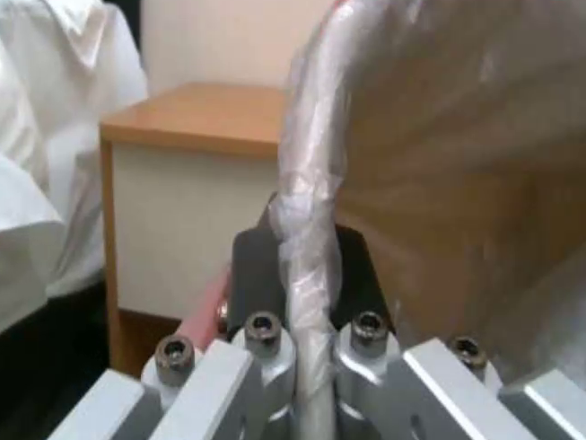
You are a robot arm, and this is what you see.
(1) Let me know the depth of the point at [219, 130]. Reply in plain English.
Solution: Looking through the camera, the point at [219, 130] is about 428 millimetres away.
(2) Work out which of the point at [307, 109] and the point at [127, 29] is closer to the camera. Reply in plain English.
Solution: Between the point at [307, 109] and the point at [127, 29], the one closer to the camera is the point at [307, 109].
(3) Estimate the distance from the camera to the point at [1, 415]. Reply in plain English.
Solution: In this image, the depth of the point at [1, 415] is roughly 452 millimetres.
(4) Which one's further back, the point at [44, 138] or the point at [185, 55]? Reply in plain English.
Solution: In this photo, of the point at [44, 138] and the point at [185, 55], the more distant one is the point at [185, 55].
